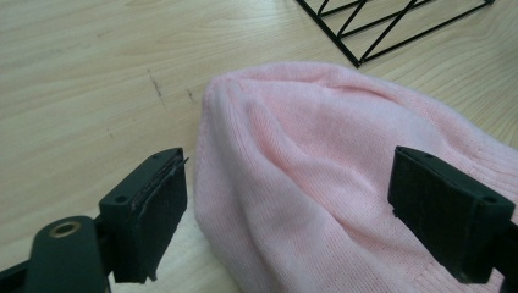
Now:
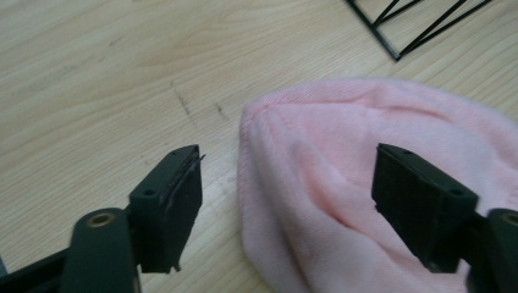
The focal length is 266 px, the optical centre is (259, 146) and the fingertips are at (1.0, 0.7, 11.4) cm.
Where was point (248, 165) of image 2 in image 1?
[207, 132]
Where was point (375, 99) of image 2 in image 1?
[330, 80]
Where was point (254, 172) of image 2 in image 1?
[213, 138]
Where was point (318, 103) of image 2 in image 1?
[278, 80]
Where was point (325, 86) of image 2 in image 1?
[284, 65]
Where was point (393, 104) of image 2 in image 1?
[345, 83]
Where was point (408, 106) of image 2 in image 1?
[359, 86]
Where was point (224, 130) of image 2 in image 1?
[192, 111]
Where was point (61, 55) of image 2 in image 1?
[50, 40]
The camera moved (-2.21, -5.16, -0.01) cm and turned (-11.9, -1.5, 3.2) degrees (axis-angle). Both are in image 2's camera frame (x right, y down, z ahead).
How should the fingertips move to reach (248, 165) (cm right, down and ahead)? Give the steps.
Match in image 1: (207, 132)
Lens distortion: small
Without the rotation = (207, 132) rotated by (11.9, 1.5, -3.2) degrees = (210, 78)
Shift in y = 78 - 165 = -87 px
Pixels from centre = 78 - 146 = -68 px
Depth = (focal length * move down - pixels from centre * move ahead) / shift = (266 * (-5.16) - (-68) * (-0.01)) / (-87) = (-1372.56 - 0.68) / (-87) = -1373.24 / (-87) = 15.8 cm
Right of the camera = (x - centre x) * depth / focal length = (248 - 259) * 15.8 / 266 = -0.7 cm
Down from the camera = (y - centre y) * depth / focal length = (165 - 146) * 15.8 / 266 = 1.1 cm
From the fingertips = (right, down, depth) - fingertips = (-0.7, 1.1, 15.8) - (1.0, 0.7, 11.4) = (-1.7, 0.4, 4.4) cm
Between the fingers? no
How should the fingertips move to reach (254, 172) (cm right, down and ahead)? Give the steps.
Match in image 1: (213, 138)
Lens distortion: small
Without the rotation = (213, 138) rotated by (11.9, 1.5, -3.2) degrees = (217, 84)
Shift in y = 84 - 172 = -88 px
Pixels from centre = 84 - 146 = -62 px
Depth = (focal length * move down - pixels from centre * move ahead) / shift = (266 * (-5.16) - (-62) * (-0.01)) / (-88) = (-1372.56 - 0.62) / (-88) = -1373.18 / (-88) = 15.6 cm
Right of the camera = (x - centre x) * depth / focal length = (254 - 259) * 15.6 / 266 = -0.3 cm
Down from the camera = (y - centre y) * depth / focal length = (172 - 146) * 15.6 / 266 = 1.5 cm
From the fingertips = (right, down, depth) - fingertips = (-0.3, 1.5, 15.6) - (1.0, 0.7, 11.4) = (-1.3, 0.8, 4.2) cm
Between the fingers? no
